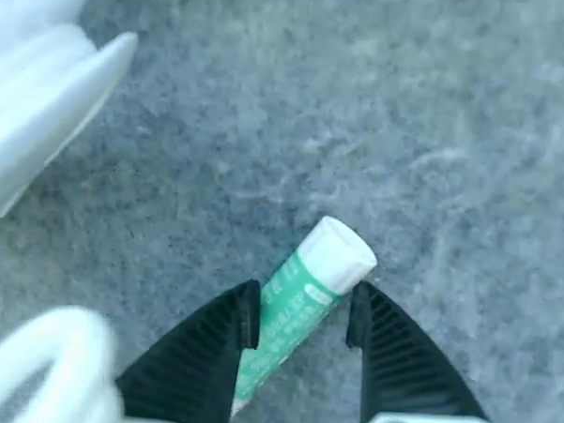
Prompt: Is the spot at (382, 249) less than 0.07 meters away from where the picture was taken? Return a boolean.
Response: false

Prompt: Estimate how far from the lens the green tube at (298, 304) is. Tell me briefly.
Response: It's about 0.120 meters away.

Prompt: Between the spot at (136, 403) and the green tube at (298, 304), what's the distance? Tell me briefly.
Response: Just about 0.051 meters.

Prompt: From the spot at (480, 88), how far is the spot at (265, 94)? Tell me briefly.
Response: Around 0.059 meters.

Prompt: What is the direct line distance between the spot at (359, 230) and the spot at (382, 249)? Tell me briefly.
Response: ~0.009 meters

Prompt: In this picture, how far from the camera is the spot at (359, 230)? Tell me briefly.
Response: I'd say 0.125 meters.

